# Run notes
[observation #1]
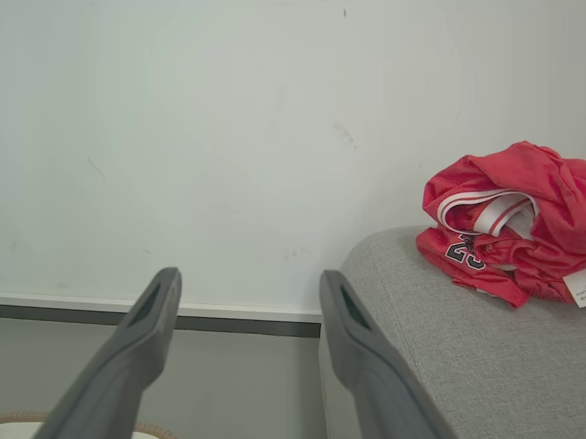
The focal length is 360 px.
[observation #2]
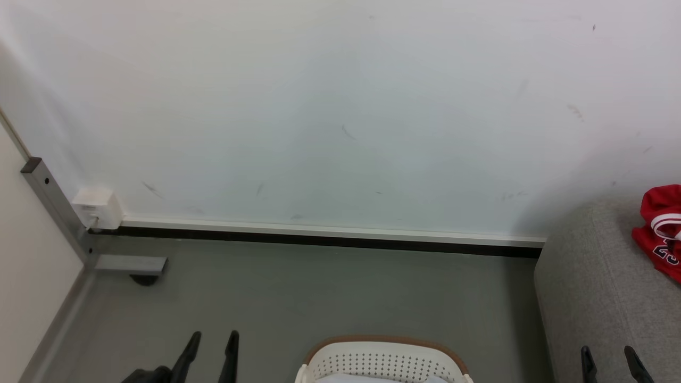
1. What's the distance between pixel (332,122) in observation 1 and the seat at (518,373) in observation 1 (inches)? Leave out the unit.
16.7
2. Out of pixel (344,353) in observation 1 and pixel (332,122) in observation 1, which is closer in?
pixel (344,353) in observation 1
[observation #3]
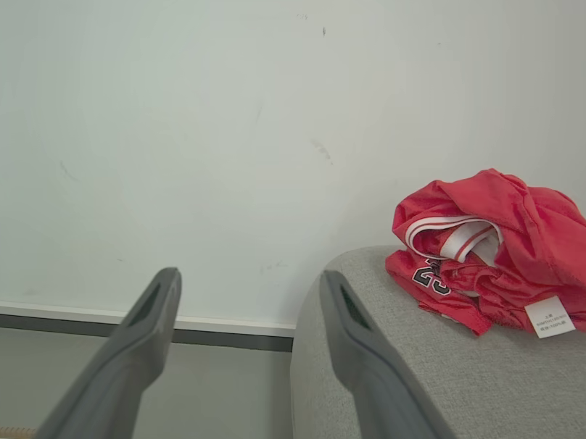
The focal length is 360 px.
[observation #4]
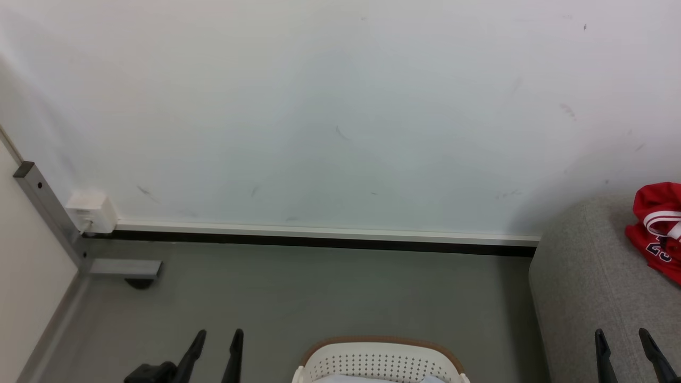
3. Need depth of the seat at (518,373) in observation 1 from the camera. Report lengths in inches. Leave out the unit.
10.4
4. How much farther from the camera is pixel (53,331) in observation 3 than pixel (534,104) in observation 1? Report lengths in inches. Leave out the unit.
4.7
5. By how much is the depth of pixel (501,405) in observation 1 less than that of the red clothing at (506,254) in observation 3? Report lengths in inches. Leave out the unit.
2.9
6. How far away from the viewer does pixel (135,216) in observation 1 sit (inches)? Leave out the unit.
25.0
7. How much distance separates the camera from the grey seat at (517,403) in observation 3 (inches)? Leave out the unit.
10.1
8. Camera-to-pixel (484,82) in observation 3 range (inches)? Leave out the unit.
21.9
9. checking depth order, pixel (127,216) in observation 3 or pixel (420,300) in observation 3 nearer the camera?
pixel (420,300) in observation 3
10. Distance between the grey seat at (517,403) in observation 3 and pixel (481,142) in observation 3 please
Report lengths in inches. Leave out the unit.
17.2
